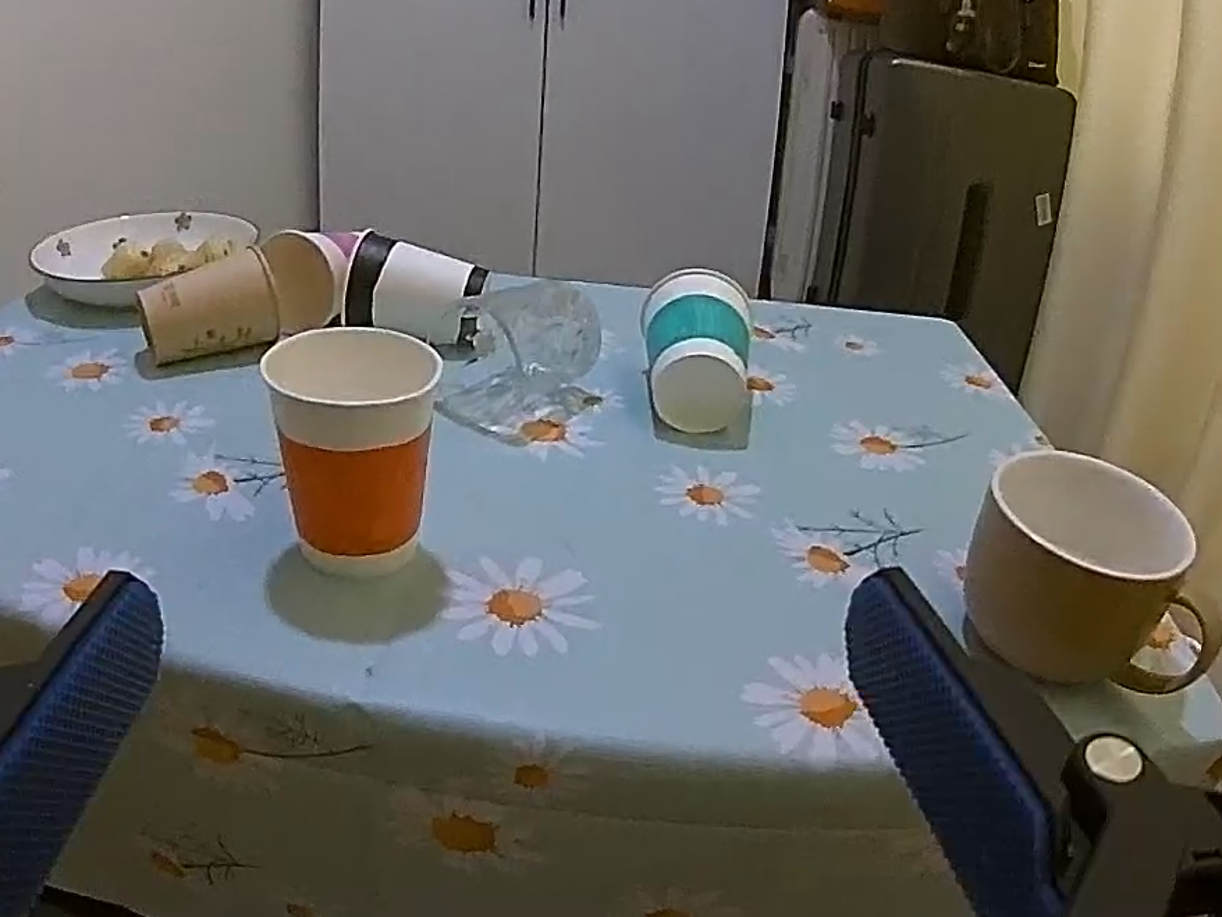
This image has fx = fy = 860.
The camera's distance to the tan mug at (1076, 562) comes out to 252 mm.
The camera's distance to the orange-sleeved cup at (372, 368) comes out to 369 mm.
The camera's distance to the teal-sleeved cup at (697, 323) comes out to 494 mm.
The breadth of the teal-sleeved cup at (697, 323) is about 60 mm.
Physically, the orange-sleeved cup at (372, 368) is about 107 mm in length.
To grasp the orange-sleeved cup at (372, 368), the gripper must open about 59 mm.
